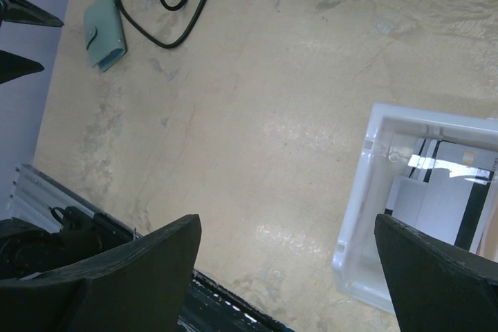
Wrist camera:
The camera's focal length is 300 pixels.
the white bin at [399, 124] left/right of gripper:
right
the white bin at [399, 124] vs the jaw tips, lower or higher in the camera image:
higher
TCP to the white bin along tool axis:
4.6 in
